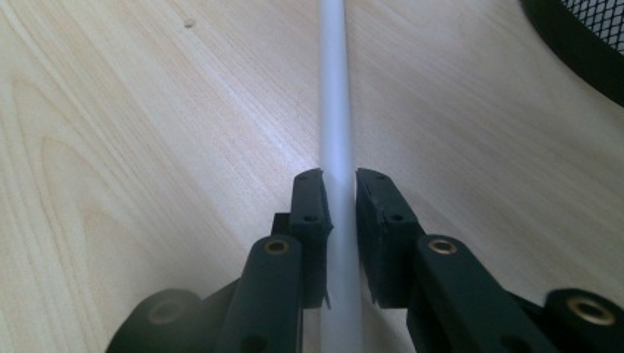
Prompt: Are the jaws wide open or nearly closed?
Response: The jaws are nearly closed, with a narrow gap between them.

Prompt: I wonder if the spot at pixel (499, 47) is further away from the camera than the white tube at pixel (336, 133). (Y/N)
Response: Y

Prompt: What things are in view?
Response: White tube or rod, black gripper, black-rimmed mesh item, wood-grain surface

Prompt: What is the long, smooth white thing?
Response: It is a plain white tube or rod.

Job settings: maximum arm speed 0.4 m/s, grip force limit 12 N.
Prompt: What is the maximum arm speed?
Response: 0.4 m/s

